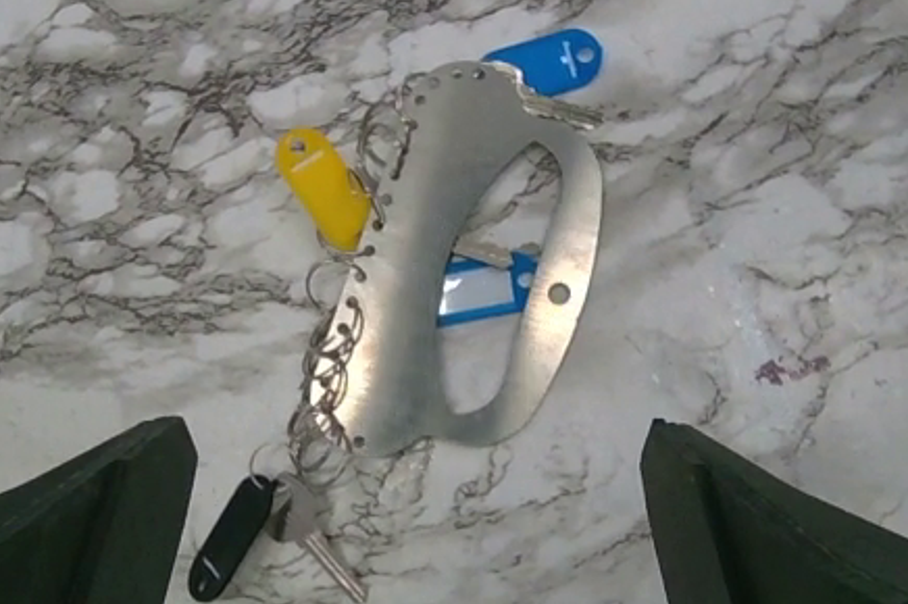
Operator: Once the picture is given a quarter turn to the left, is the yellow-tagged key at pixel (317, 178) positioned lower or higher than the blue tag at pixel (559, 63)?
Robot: lower
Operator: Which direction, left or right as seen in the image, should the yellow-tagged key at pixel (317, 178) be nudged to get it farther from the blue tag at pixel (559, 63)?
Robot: left
